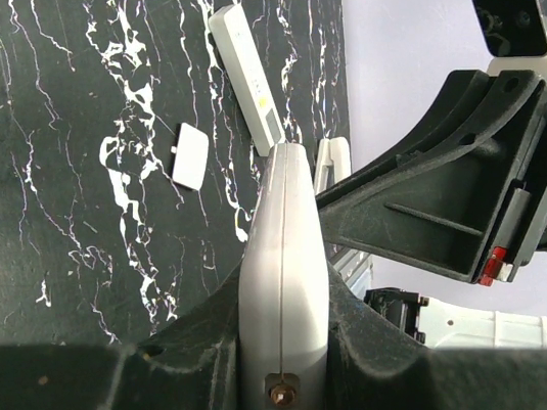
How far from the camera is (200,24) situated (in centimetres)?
38.4

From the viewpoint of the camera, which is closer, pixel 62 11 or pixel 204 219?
pixel 62 11

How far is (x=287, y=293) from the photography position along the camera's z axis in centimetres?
7.9

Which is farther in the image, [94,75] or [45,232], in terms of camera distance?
[94,75]

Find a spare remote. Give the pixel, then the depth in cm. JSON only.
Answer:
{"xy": [245, 78], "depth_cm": 41.6}

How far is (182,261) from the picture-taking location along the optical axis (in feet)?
1.191

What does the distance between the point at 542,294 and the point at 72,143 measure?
77.3 centimetres

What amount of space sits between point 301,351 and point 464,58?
0.761 meters

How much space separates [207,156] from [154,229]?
0.293 ft

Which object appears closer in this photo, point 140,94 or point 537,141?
point 537,141

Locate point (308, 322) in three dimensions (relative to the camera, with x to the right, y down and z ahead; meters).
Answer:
(0.006, 0.021, 0.080)

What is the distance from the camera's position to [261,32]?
48.1 centimetres

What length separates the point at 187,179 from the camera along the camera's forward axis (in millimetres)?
363

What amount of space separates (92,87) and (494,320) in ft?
1.614

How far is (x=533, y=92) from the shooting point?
18.7cm

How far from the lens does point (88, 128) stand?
0.923ft

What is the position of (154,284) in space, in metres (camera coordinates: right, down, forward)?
(-0.089, 0.060, 0.335)

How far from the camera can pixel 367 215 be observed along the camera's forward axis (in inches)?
7.66
